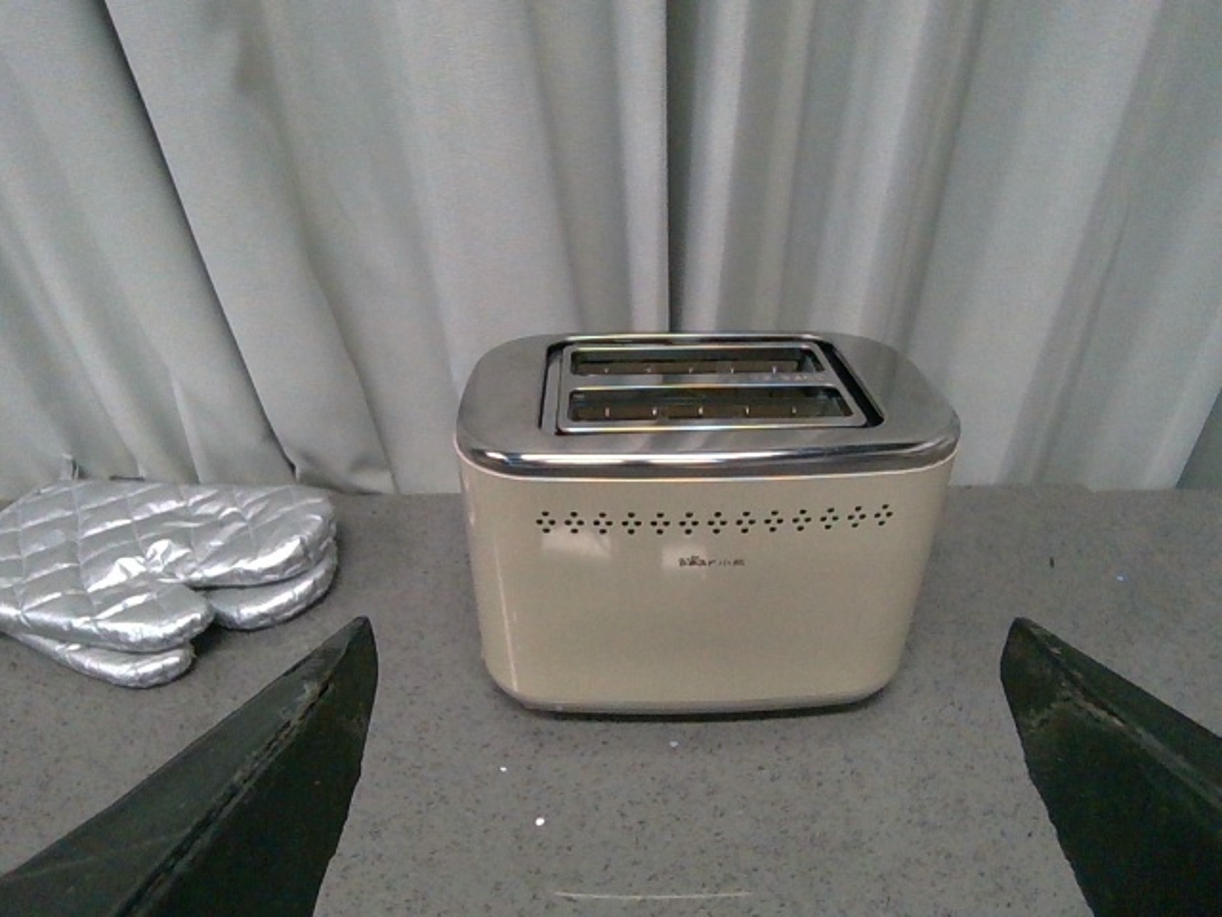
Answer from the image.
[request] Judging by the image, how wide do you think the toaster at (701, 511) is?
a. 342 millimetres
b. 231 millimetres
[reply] b
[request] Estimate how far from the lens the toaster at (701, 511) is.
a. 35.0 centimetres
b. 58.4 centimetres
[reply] a
